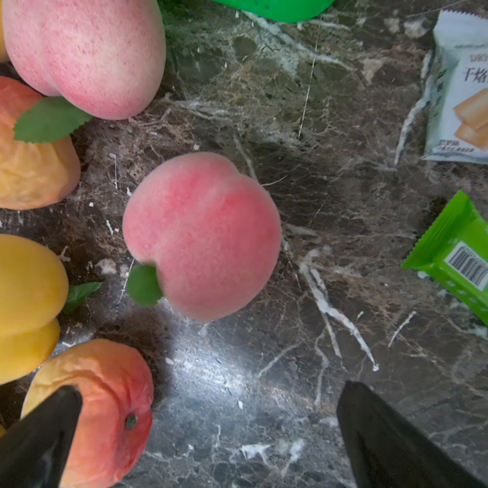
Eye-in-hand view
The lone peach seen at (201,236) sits fifty-eight millimetres from the gripper's fingertips.
